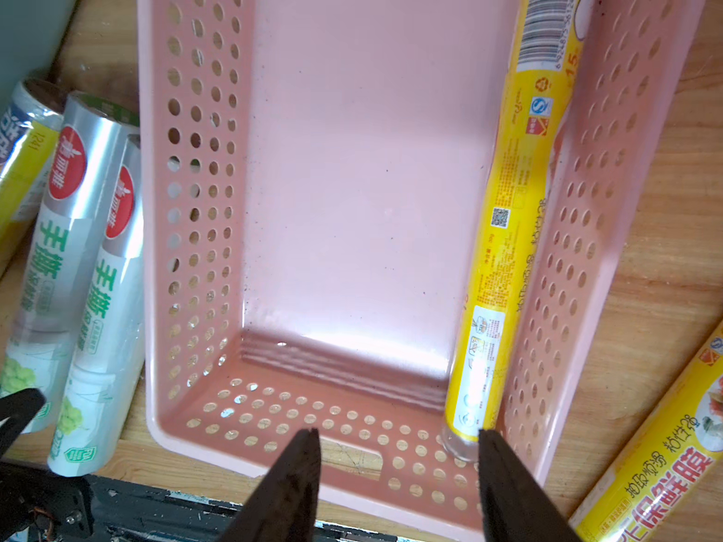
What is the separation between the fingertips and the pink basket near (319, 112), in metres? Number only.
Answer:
0.223
